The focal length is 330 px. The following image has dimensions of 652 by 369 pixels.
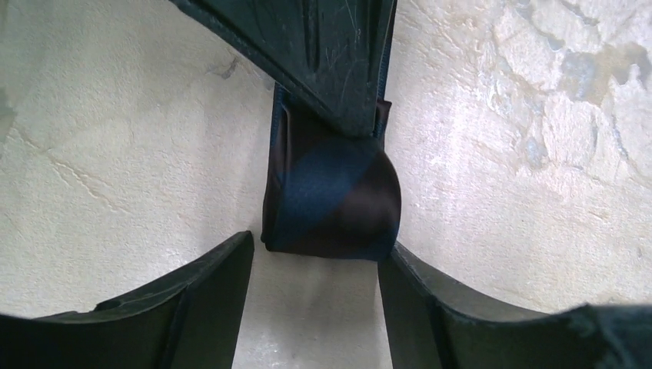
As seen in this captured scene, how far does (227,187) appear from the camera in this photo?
6.03 inches

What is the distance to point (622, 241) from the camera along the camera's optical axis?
6.44 inches

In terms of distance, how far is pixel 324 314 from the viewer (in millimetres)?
155

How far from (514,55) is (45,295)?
24.7cm

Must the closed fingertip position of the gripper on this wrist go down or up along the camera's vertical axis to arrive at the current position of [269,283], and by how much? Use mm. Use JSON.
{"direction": "down", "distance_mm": 21}

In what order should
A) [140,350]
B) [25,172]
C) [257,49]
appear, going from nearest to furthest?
[140,350]
[257,49]
[25,172]

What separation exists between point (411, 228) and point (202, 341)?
0.336 feet

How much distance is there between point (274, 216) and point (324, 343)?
0.081m

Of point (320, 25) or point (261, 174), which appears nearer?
point (320, 25)

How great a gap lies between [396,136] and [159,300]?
11.9 centimetres

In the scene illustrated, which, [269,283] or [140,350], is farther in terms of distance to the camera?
[269,283]

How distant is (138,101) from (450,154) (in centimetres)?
14.8

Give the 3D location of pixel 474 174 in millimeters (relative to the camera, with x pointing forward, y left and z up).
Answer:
(160, -69, 5)

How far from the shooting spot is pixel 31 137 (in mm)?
149

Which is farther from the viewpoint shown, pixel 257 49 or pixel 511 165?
pixel 511 165

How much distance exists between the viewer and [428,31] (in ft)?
0.521

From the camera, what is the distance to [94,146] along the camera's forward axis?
150mm

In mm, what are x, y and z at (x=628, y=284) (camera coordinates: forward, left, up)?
(164, -149, -49)

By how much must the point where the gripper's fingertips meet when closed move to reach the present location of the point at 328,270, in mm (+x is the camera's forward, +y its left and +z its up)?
(7, -7, -16)

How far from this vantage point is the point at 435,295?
0.080 meters

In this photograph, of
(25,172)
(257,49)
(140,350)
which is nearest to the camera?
(140,350)

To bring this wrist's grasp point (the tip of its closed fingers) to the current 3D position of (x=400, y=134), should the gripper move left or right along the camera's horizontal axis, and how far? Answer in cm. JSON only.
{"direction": "right", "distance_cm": 4.1}

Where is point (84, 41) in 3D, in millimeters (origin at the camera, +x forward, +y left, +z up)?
(150, 112, 66)

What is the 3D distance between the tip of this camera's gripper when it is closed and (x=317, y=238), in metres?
0.038

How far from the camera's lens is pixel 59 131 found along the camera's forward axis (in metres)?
0.149

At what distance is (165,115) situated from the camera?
0.498 ft

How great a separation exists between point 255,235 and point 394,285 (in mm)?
71
